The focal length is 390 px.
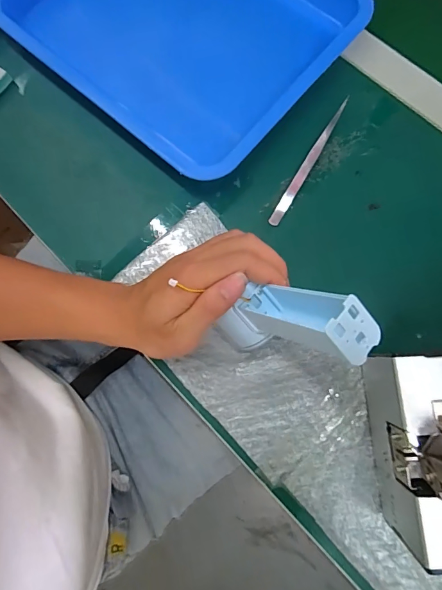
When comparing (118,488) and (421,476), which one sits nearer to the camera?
(421,476)

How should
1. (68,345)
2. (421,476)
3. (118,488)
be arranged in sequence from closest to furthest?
(421,476) < (118,488) < (68,345)

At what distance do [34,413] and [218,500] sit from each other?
2.779 ft

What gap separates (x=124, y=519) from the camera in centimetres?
45.3

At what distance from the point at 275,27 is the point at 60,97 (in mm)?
255

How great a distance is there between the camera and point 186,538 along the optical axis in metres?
1.07

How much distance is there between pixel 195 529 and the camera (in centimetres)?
107.9

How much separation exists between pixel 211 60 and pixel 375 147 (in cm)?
24.7

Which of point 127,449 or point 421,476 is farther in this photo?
point 127,449

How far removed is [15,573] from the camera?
0.26m

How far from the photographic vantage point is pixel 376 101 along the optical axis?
374 mm

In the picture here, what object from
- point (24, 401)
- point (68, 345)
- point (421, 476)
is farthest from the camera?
point (68, 345)

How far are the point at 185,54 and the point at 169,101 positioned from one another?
0.06 meters

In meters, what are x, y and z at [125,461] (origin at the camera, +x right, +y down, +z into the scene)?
(-0.107, 0.179, 0.454)

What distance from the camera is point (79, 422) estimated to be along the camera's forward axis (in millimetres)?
375

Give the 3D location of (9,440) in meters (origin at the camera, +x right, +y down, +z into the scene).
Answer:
(-0.168, 0.111, 0.319)

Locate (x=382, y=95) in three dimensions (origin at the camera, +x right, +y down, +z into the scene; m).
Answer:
(0.163, -0.204, 0.377)

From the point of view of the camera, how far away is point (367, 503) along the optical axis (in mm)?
326

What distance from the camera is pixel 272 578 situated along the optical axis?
3.237 feet

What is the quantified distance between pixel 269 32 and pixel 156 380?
44.3 centimetres

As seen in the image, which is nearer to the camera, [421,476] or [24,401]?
[421,476]

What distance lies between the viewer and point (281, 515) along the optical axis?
1.02 m

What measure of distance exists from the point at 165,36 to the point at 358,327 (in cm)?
44.3
